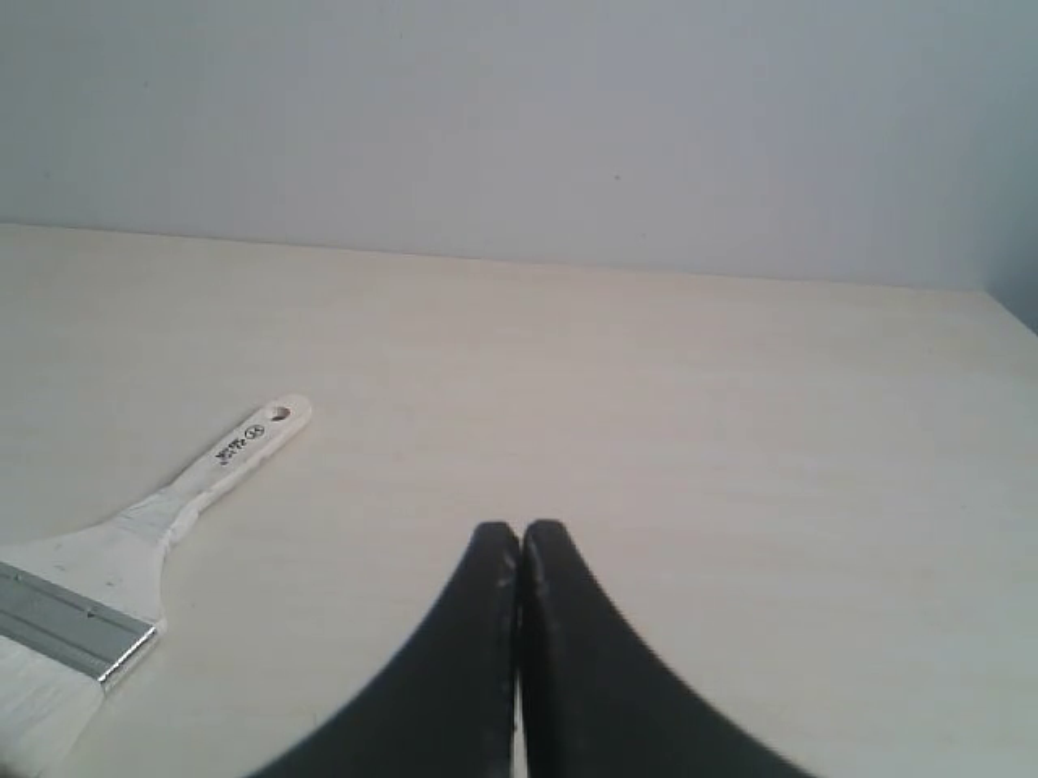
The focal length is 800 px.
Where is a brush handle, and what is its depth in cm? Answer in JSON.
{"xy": [164, 517], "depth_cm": 39.0}
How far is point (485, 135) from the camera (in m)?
0.63
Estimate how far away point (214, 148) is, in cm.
63.4
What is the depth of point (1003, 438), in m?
0.52
